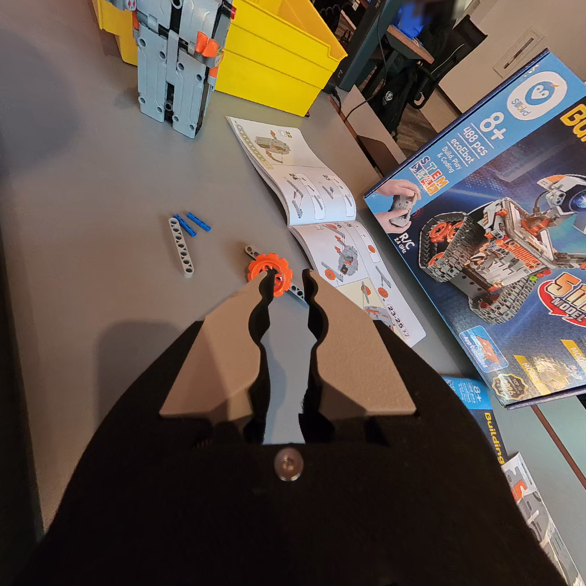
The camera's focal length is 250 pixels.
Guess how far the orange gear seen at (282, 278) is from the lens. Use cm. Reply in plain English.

Along the camera's viewing axis, the orange gear seen at (282, 278) is 21.3 centimeters out.

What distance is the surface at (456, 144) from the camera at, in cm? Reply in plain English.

In this image, the depth of the surface at (456, 144) is roughly 29.4 centimeters.

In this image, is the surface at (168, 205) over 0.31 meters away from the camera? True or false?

False.

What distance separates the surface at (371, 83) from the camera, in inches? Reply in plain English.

The surface at (371, 83) has a depth from the camera of 77.6 inches.

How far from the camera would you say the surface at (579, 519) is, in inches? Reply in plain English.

Looking through the camera, the surface at (579, 519) is about 11.7 inches away.

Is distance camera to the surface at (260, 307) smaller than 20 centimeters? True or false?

True.

